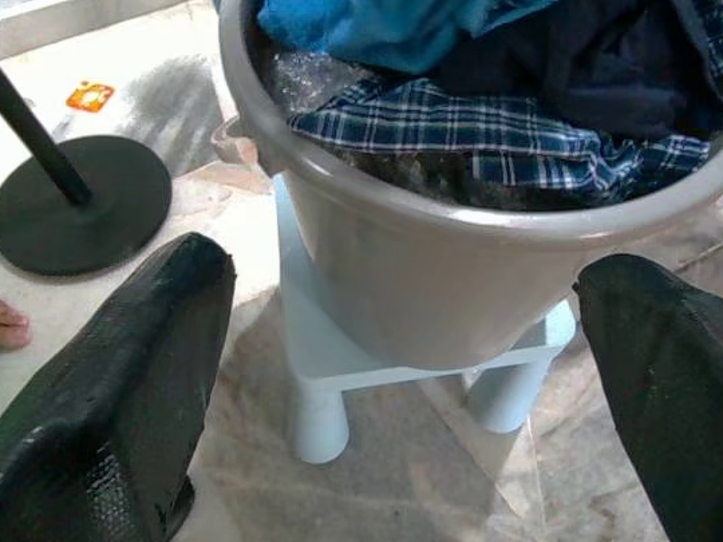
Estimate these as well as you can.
What distance separates pixel (501,86) from the camera?
~26.3 centimetres.
Answer this for the image: pixel (82,392) closer to the camera than pixel (525,90)? (Y/N)
Y.
Estimate how far from the lens pixel (319,379) is.
~53.1 centimetres.
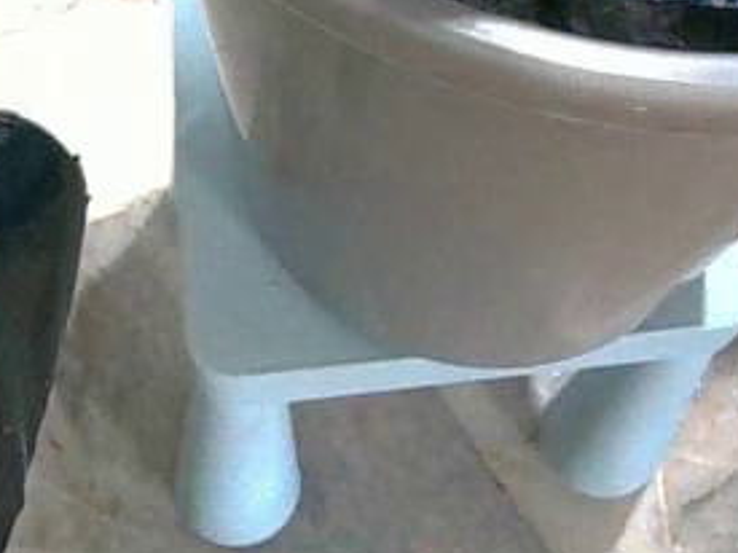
What distance separates pixel (497,81) from the camera?
~23.9 centimetres.
Answer this for the image: pixel (701,30) closer to the camera than pixel (52,522)? (Y/N)
Y.
Estimate how far from the lens pixel (17,248) is.
~8.4 centimetres.
